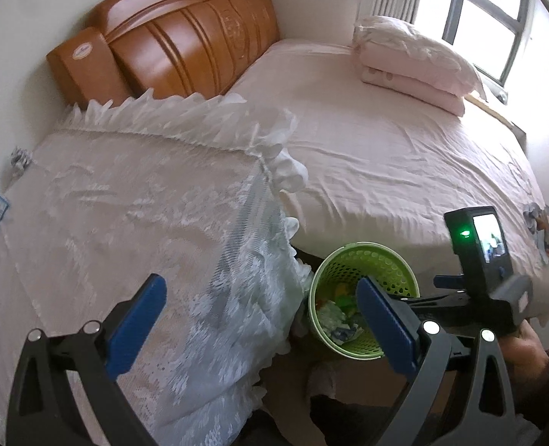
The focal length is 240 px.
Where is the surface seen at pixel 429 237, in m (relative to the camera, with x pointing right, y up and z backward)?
(0.436, -0.043, -0.560)

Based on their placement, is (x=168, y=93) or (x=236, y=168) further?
(x=168, y=93)

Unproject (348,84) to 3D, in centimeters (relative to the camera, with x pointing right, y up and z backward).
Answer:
(37.6, 67.5, -97.4)

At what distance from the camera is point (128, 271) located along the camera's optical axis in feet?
0.645

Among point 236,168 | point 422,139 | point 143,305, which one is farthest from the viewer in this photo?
point 422,139

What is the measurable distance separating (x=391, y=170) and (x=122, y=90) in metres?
0.841

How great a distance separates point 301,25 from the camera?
124.1cm

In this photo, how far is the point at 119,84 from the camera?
0.439 metres

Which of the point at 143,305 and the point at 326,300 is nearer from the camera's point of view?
the point at 143,305

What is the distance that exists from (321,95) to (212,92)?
0.462 m

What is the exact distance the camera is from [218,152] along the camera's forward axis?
0.881 ft

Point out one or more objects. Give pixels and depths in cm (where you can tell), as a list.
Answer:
- pink-sheeted bed (380,157): 72.3 cm
- lace-covered stand (131,214)
- wooden headboard (188,38): 57.9 cm

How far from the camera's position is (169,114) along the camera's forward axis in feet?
1.004

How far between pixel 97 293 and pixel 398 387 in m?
1.179

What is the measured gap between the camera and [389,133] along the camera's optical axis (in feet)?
2.609

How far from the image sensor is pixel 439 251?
0.559 metres

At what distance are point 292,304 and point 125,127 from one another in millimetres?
517

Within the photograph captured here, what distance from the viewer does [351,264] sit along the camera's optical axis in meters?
0.610
